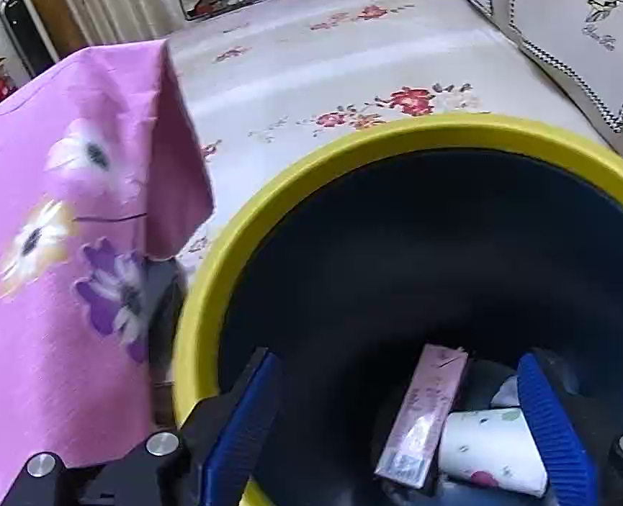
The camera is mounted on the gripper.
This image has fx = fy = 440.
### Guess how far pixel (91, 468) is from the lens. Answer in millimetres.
Pixel (91, 468) sits about 77 mm away.

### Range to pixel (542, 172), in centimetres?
Its depth is about 20.7 cm.

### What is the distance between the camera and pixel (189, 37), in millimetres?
Pixel (189, 37) sits about 1973 mm away.

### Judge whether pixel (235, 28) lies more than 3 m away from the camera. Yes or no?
no

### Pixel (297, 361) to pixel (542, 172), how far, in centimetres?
Around 17.9 cm, point to point.

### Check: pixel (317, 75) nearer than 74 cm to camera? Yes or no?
no

